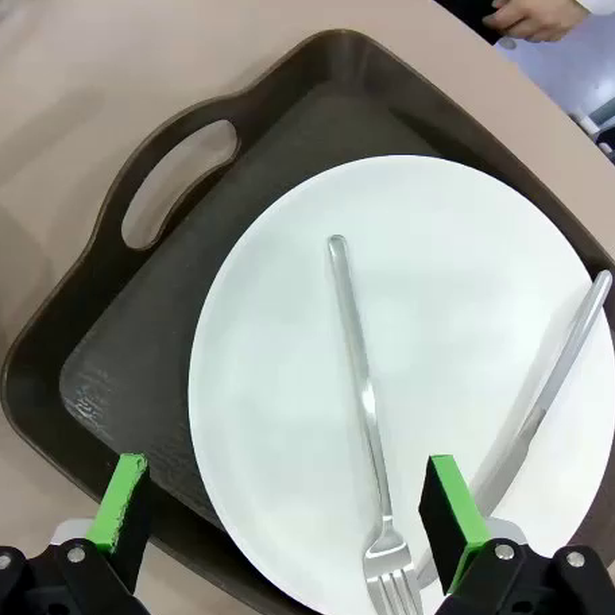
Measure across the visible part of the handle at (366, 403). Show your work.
Real span ~ 14.6 cm
Endpoints: (336, 236), (387, 519)
Apparent span = sqrt((387 - 336)**2 + (519 - 236)**2) = 288 px
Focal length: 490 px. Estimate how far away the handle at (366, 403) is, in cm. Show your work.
Depth = focal length * real span / apparent span = 490 * 14.6 / 288 = 24.8 cm
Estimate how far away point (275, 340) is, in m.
0.232
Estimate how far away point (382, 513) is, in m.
0.235
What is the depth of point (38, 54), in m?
0.240
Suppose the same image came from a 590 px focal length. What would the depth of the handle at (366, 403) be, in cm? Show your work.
Depth = focal length * real span / apparent span = 590 * 14.6 / 288 = 29.9 cm
